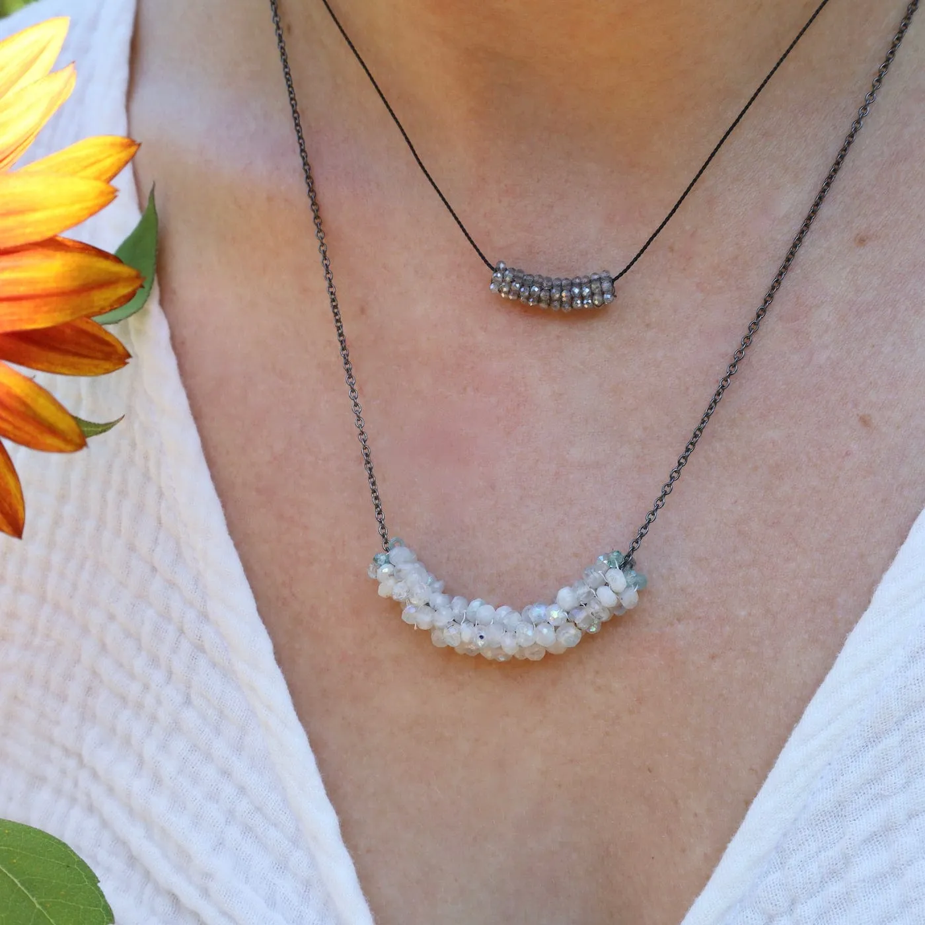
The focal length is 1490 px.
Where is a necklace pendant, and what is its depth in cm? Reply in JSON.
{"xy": [506, 622], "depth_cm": 25.6}
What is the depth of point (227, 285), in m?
0.289
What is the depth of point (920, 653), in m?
0.229
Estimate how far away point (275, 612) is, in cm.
26.7
